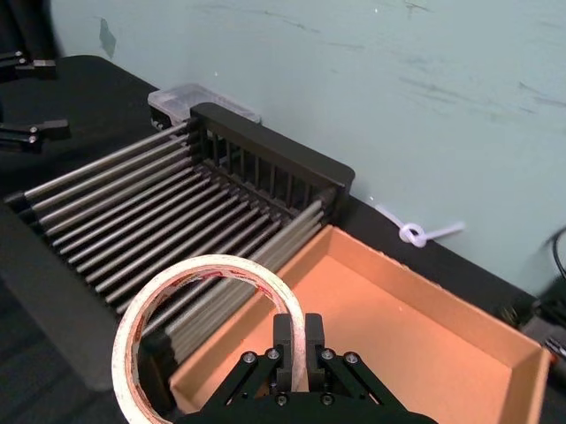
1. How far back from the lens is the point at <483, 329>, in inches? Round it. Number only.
11
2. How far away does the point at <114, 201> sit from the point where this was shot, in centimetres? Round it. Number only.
38
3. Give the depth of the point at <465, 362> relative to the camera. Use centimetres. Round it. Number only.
29
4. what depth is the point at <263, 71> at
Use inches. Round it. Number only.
18
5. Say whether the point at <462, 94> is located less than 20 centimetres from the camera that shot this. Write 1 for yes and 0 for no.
0
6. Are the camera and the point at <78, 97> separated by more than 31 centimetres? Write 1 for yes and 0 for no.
1
